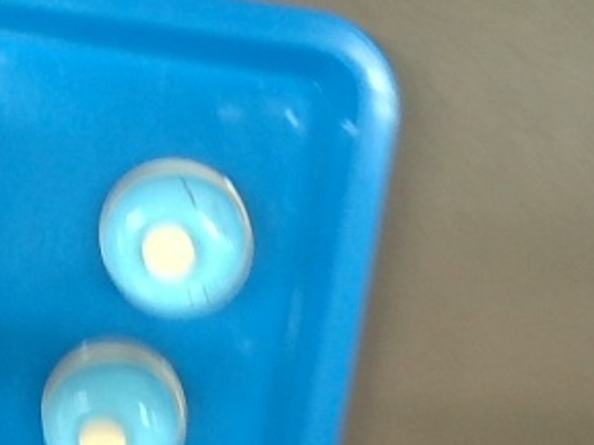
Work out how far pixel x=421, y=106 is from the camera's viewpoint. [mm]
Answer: 352 millimeters or so.
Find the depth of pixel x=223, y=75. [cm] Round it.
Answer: The camera is 34 centimeters from pixel x=223, y=75.
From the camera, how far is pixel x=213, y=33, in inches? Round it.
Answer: Depth: 12 inches.
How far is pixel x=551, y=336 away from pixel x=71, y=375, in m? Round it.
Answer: Around 0.22 meters, point to point.
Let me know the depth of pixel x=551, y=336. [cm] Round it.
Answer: 37 centimeters from the camera.
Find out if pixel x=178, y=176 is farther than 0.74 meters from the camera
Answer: no
